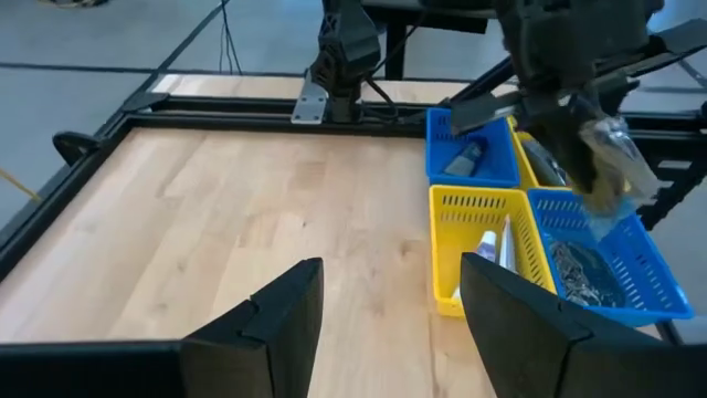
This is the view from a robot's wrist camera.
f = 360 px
Quick one: the blue bin at <619, 275> or the bag at <613, 166>, which is farther out from the camera? blue bin
In this picture, how far from the camera is the spot at pixel <423, 108>? Report lengths in millimeters. Just the number. 608
depth of the spot at pixel <270, 251>
Report lengths in millimeters. Just the number. 435
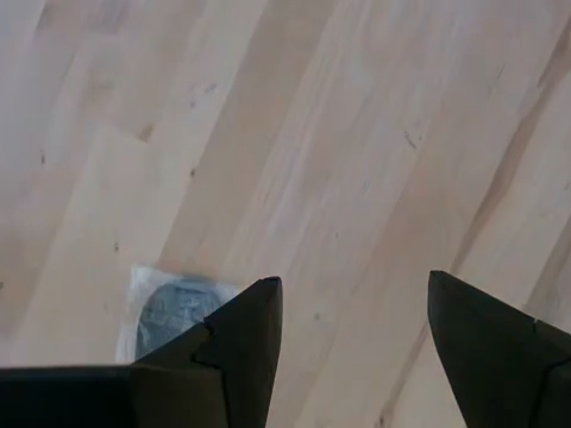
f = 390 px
Quick one: the spot at pixel <30, 360> or the spot at pixel <506, 105>, which is farther out from the camera? spot at pixel <30, 360>
In this picture, how far from the camera is the spot at pixel <345, 145>? Report lengths in millimeters. Just the number. 253
depth of the spot at pixel <449, 183>
Report lengths in millimeters. Just the number. 232
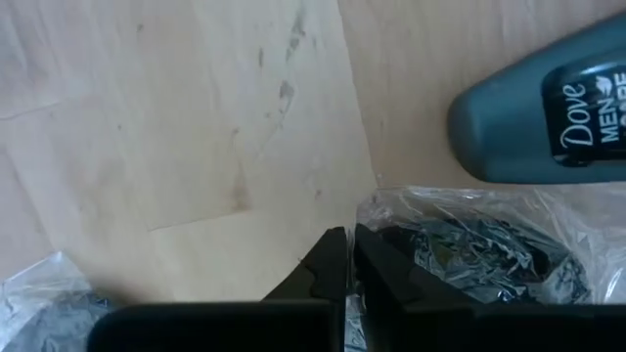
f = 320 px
Quick one: the spot at pixel <67, 299> or the spot at pixel <515, 100>, which is farther out from the camera? spot at pixel <67, 299>
In this picture, how far from the camera is the spot at pixel <256, 245>? Report lengths in millimeters. Just the number. 122
depth of the spot at pixel <307, 204>
Report lengths in millimeters. Just the number. 115
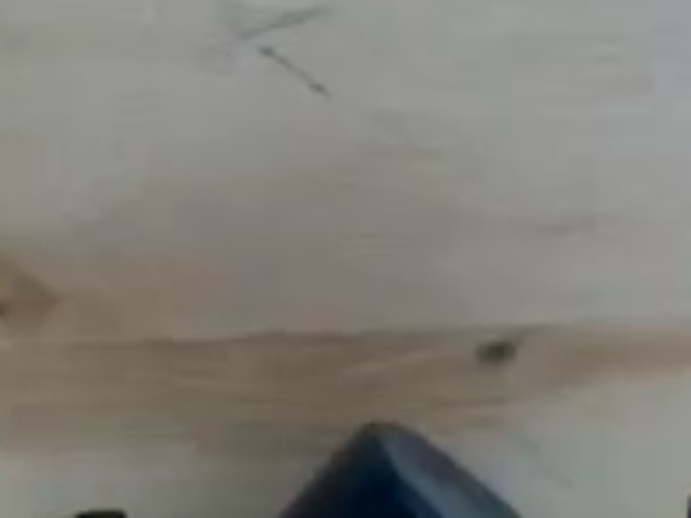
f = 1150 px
In this picture, how far from the camera is the spot at pixel <79, 156>? Report lengths in millimeters. Just the number. 125
depth of the tabletop at <572, 8>
Report lengths in millimeters. Just the number. 128
